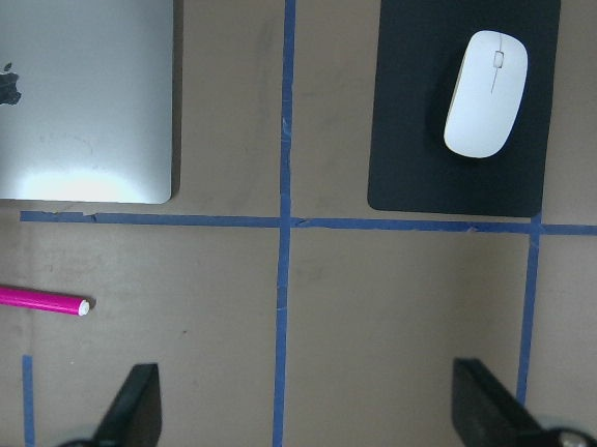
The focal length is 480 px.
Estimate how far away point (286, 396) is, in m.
0.47
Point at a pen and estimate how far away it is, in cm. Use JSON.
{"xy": [18, 297], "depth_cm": 45.4}
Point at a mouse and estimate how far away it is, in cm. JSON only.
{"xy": [485, 93], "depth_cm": 42.5}
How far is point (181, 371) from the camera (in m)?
0.47
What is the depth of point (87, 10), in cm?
43.3
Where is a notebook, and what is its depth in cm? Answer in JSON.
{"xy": [49, 86], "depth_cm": 43.8}
